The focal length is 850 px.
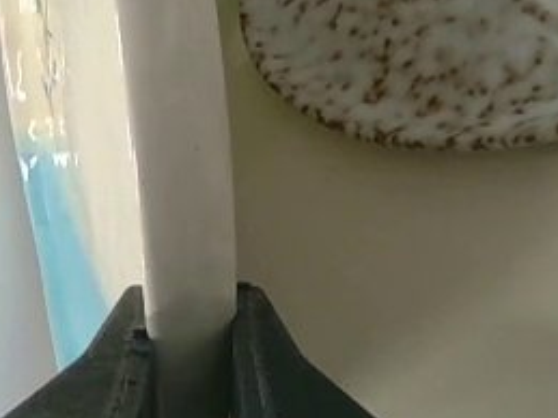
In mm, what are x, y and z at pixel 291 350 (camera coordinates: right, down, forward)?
(1, 18, 110)

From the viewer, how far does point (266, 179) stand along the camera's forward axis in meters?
0.24

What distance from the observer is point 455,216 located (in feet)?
0.65

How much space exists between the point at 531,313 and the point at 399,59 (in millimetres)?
70

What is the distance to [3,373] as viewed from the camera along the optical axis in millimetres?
297

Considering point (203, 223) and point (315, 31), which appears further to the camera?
point (315, 31)

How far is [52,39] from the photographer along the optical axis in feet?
0.72

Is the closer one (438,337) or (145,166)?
(145,166)

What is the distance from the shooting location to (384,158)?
0.704 feet

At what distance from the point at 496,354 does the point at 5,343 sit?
18.5cm

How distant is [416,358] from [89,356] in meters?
0.11

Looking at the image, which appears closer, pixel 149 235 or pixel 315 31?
pixel 149 235

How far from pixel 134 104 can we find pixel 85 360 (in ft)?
0.11

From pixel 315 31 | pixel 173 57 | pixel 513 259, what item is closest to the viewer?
pixel 173 57

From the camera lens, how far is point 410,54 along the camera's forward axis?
21.1 centimetres

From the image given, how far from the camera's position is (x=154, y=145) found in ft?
0.36

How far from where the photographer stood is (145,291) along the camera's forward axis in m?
0.12

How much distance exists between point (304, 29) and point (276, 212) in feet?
0.17

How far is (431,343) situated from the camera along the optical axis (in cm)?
19.6

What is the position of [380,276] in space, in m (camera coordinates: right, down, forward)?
(0.024, 0.016, 0.209)

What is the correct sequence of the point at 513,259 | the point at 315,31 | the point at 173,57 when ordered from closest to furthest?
1. the point at 173,57
2. the point at 513,259
3. the point at 315,31

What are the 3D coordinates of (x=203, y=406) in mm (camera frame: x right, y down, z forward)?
(-11, 29, 126)

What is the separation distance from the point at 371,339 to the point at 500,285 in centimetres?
3.4
